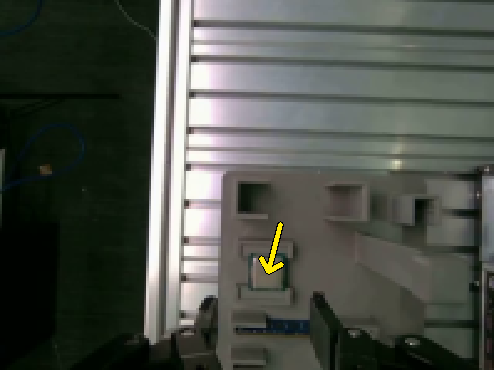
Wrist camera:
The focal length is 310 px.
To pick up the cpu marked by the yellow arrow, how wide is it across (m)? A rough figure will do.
Probably around 0.04 m.

